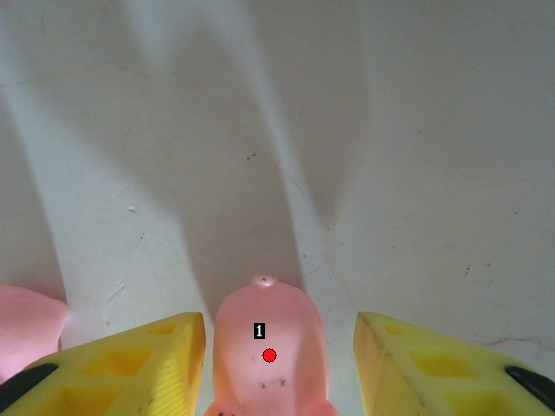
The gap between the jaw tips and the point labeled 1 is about 1.5 centimeters.
